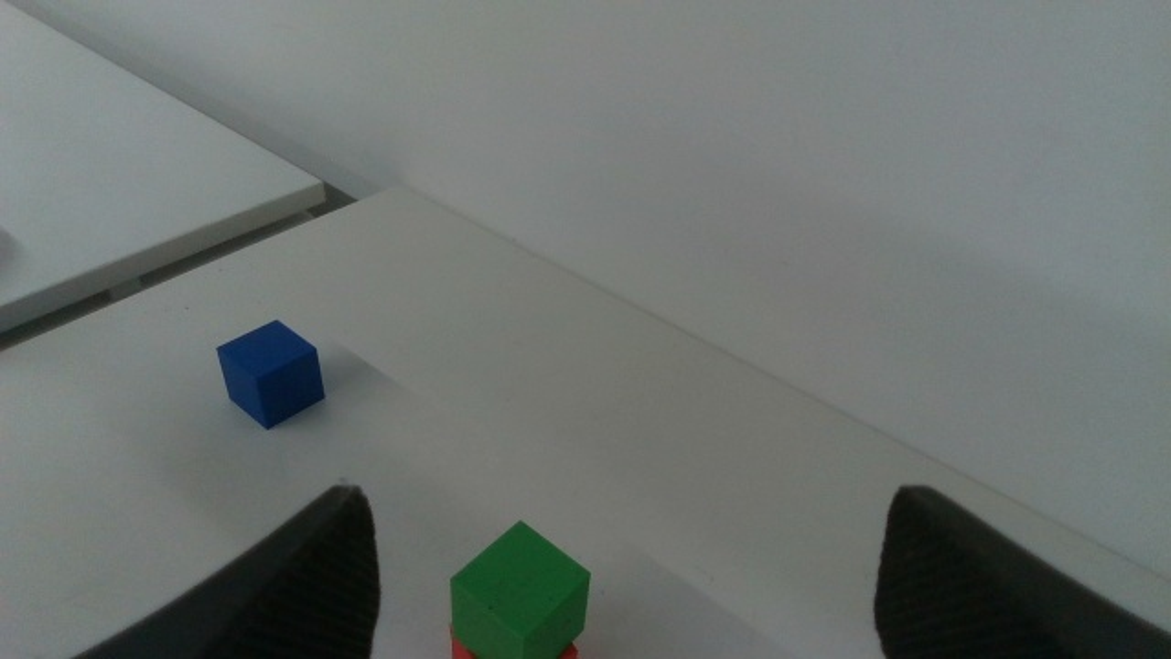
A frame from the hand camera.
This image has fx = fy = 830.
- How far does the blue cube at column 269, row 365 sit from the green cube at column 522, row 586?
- 11 inches.
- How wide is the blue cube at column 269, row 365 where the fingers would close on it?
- 3 inches.
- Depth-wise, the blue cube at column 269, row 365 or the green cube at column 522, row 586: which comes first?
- The green cube.
